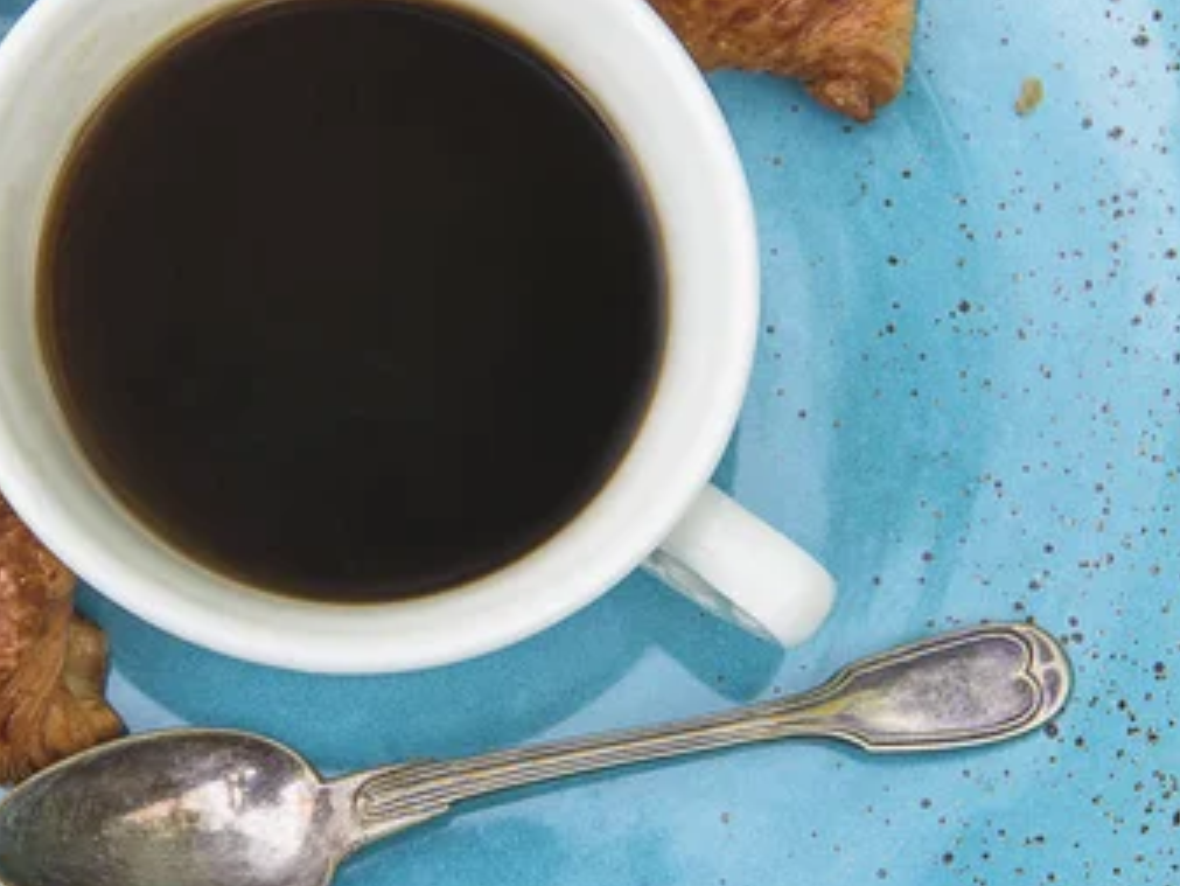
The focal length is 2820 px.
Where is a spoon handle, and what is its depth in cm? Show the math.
Pixel: (838, 709)
Edges: (355, 800), (1069, 667)
Apparent size = sqrt((1069 - 355)^2 + (800 - 667)^2) = 726 px
Physical size: about 9.1 cm
Depth = focal length * physical size / apparent size = 2820 * 9.1 / 726 = 35.3 cm
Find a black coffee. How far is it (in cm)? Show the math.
Pixel: (351, 299)
Edges: (57, 194), (646, 397)
Apparent size = sqrt((646 - 57)^2 + (397 - 194)^2) = 623 px
Physical size: about 7.4 cm
Depth = focal length * physical size / apparent size = 2820 * 7.4 / 623 = 33.5 cm
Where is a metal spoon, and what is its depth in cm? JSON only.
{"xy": [306, 824], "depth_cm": 35.3}
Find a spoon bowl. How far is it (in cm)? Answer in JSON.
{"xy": [169, 835], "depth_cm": 35.4}
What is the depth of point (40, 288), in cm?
33.0
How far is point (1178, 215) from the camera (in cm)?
35.5
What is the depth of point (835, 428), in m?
0.36
